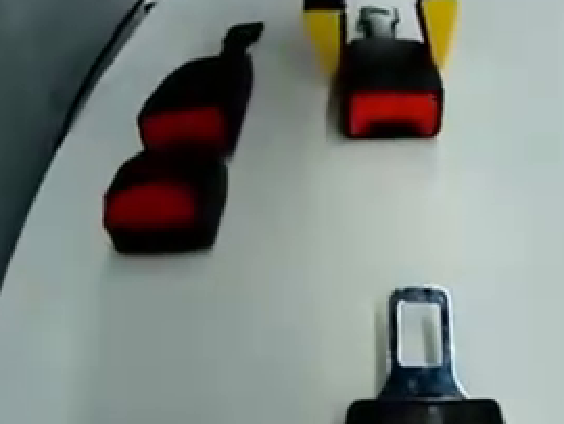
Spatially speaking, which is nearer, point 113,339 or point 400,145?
point 113,339

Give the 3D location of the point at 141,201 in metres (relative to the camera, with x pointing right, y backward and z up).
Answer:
(-0.059, -0.179, 0.006)

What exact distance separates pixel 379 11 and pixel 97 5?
0.25 metres

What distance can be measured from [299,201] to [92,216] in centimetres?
11.2

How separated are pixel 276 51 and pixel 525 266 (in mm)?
219

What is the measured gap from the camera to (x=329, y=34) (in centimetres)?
22.8

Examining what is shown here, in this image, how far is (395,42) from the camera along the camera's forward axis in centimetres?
23.3

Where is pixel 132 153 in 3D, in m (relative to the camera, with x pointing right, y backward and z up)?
(-0.089, -0.249, 0.035)

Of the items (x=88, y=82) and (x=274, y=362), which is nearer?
(x=274, y=362)

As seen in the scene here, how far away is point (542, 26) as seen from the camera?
0.963 feet

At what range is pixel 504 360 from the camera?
0.442 ft

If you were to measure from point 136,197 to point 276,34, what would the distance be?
191 millimetres

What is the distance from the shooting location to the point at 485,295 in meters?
0.15

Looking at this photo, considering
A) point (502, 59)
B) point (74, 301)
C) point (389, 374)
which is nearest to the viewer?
point (389, 374)

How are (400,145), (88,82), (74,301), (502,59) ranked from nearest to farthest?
(74,301) → (400,145) → (502,59) → (88,82)

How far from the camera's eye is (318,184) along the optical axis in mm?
204

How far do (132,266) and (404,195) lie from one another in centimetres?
12.7

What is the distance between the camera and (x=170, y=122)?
210 mm

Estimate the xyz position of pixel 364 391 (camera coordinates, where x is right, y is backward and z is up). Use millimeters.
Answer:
(26, -139, -60)

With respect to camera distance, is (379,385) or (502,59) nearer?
(379,385)

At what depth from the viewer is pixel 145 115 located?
0.21m

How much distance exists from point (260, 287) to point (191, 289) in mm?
30

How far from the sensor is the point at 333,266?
6.85 inches
